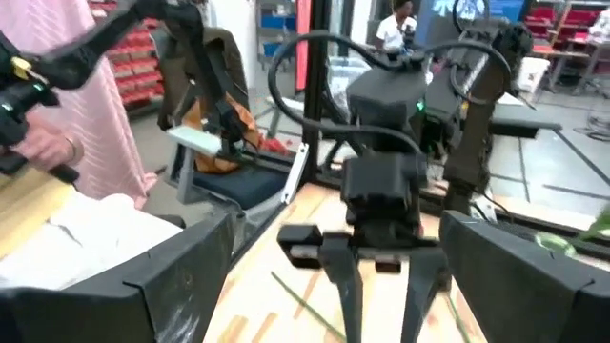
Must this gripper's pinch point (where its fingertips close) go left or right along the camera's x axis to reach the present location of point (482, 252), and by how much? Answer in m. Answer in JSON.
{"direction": "right", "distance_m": 0.037}

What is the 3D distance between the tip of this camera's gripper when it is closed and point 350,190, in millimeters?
121

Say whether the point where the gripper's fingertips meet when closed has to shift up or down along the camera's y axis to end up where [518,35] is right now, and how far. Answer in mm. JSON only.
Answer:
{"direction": "up", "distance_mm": 214}

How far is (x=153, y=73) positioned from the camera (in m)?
3.770

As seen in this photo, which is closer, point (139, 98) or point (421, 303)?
point (421, 303)

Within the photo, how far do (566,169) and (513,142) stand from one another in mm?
699

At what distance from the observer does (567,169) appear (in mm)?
3297

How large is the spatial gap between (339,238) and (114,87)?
2239mm

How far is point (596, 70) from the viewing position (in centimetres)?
488.3

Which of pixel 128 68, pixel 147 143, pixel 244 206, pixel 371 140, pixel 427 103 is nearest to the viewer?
pixel 371 140

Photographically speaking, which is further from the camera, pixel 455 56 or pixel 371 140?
pixel 455 56

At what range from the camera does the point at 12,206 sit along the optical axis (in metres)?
0.581

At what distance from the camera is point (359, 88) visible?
0.261 m

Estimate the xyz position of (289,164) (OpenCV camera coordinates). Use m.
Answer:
(-0.057, -0.024, 0.881)

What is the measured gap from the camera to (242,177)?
55.81 inches

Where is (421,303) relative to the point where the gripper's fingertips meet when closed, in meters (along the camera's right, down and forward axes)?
(0.068, 0.073, 0.105)

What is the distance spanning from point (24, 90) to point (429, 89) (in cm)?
62.9

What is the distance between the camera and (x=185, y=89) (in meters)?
1.418

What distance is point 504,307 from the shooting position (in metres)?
0.076

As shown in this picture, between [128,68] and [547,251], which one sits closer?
[547,251]

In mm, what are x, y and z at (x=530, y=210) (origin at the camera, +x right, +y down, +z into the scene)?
(543, 92, 749)

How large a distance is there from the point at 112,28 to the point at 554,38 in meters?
6.351

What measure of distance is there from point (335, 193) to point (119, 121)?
6.040 ft

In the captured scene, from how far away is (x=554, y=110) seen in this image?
16.739ft

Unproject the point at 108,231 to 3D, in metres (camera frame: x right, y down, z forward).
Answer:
(-0.470, 0.136, 0.714)

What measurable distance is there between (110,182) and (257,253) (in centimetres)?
195.4

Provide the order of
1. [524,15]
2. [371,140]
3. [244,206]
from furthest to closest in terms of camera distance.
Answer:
[244,206], [524,15], [371,140]
